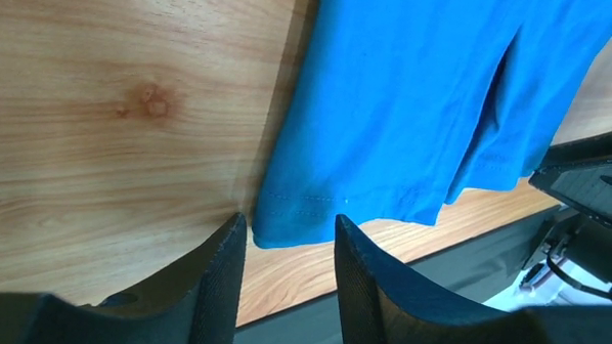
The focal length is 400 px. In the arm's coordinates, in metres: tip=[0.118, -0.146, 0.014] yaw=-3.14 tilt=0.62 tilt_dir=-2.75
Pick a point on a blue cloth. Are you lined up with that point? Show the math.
Blue cloth: at (461, 28)
Spot straight below the gripper: (285, 218)
Error right in the image ~ 0.082 m
Error up in the image ~ 0.057 m
Image right, in the arm's axes = (cos(yaw), sin(yaw)) = (cos(-3.14), sin(-3.14)) = (-1.000, -0.002)
Image up, in the arm's axes = (-sin(yaw), cos(yaw)) = (0.002, -1.000)
Move = error right * image right + error up * image up = 0.082 * (-1.000, -0.002) + 0.057 * (0.002, -1.000) = (-0.082, -0.057) m
Goal = tip + move = (0.118, -0.146) + (-0.082, -0.057) = (0.036, -0.203) m
Distance to move = sqrt((-0.082)**2 + (-0.057)**2) = 0.100 m
Lined up (within 0.02 m)? 0.100 >= 0.02, so no
